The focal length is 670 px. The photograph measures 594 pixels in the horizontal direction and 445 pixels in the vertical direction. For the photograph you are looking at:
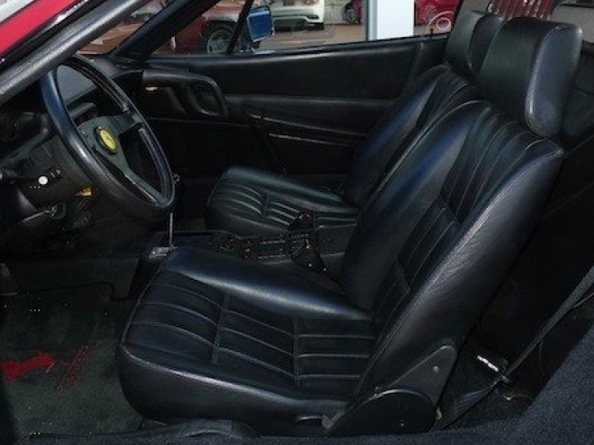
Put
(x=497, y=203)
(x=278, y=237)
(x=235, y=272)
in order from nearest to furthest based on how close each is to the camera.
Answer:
1. (x=497, y=203)
2. (x=235, y=272)
3. (x=278, y=237)

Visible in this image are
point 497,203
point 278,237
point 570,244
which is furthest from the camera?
point 278,237

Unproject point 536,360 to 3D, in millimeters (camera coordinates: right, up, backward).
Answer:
(553, -318, -1571)

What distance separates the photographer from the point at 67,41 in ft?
3.36

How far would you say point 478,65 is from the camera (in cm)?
191

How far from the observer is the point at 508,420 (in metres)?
1.30

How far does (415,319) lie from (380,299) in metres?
0.39

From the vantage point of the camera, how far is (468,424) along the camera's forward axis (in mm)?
1715

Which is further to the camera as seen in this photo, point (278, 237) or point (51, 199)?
point (278, 237)

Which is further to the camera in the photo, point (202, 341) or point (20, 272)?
point (20, 272)

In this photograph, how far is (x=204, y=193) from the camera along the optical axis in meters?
3.24

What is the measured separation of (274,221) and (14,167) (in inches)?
44.8

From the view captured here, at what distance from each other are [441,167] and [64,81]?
1200mm

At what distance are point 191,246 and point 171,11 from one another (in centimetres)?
132

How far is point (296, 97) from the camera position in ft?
10.8

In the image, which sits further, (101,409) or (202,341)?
(101,409)

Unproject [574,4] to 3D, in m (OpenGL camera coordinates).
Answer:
(0.94, 0.74, -2.28)

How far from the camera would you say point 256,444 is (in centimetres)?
126

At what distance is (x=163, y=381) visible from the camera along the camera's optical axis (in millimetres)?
1423

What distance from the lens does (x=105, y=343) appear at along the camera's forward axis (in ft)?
7.79

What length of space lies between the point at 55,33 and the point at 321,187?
2.04m

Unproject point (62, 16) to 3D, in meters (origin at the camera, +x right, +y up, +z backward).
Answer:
(-0.36, 0.32, -1.03)

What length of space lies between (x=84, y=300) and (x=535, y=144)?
1836mm
